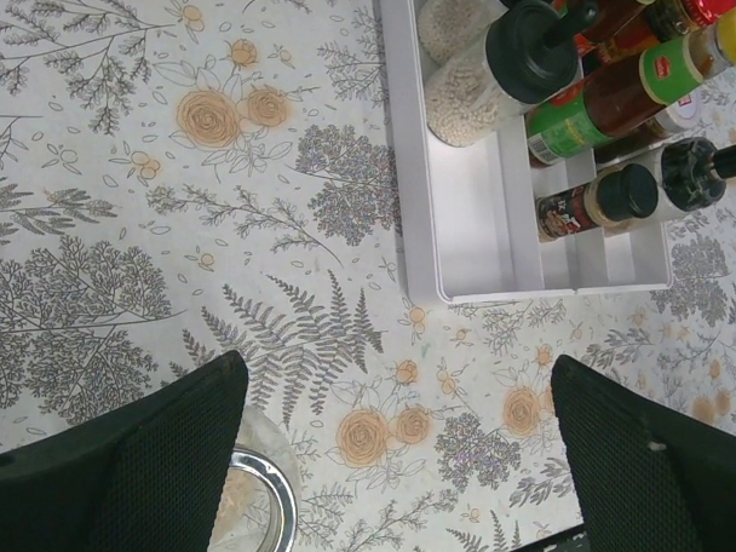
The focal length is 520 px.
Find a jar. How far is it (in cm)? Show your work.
Position in the image: (506, 72)
Endpoints: (471, 42), (525, 112)
Size in pixels = sqrt((525 - 471)**2 + (112 - 42)**2) = 88 px
Actual size ~ 6.0 cm
Depth = focal length * actual size / size in pixels = 520 * 6.0 / 88 = 35.5 cm
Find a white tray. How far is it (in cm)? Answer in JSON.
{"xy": [478, 259], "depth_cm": 42.9}
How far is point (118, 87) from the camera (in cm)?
31.2
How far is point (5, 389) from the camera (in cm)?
27.0
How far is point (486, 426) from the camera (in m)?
0.419
